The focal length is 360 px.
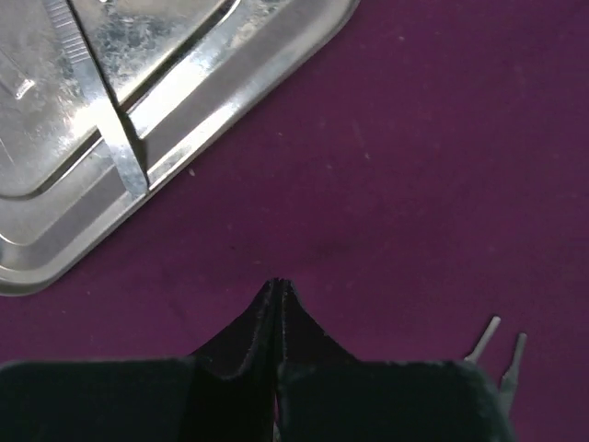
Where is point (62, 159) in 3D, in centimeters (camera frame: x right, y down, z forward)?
(-11.4, -3.1, 17.0)

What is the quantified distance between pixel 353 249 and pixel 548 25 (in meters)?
0.127

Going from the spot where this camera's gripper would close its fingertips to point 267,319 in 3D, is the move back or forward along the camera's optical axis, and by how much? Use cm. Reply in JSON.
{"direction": "back", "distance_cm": 4.9}

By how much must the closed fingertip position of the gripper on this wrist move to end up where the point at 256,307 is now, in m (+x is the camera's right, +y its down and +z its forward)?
(-0.005, 0.001, -0.039)

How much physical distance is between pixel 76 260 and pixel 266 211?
4.00 inches

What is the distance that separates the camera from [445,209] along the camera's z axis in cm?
17.4

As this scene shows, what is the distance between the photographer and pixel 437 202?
17.3 cm

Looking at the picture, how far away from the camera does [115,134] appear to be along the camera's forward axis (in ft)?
0.530

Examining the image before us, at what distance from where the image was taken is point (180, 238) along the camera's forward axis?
18.2 centimetres

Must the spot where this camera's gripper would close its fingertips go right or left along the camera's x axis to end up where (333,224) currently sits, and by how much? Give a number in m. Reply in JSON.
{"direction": "right", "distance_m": 0.024}

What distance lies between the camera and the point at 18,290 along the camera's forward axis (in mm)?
187

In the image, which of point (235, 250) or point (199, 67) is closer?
point (199, 67)

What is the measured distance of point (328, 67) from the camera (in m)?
0.154

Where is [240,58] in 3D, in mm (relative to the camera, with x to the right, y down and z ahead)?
(-26, -71, 153)

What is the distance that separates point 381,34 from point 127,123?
0.390ft

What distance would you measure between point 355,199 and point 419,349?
9.6 cm

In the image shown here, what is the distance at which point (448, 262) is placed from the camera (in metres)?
0.183

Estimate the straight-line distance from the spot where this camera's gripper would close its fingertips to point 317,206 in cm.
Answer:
4.5

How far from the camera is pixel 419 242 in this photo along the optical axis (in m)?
0.180

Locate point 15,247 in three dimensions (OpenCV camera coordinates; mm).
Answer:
(-149, 12, 185)

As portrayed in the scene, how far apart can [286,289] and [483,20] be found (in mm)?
136

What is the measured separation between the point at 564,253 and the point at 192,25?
20.7 cm

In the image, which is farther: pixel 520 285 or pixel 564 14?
pixel 520 285

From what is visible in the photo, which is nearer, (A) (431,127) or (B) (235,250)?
(A) (431,127)

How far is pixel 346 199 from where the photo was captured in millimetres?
173
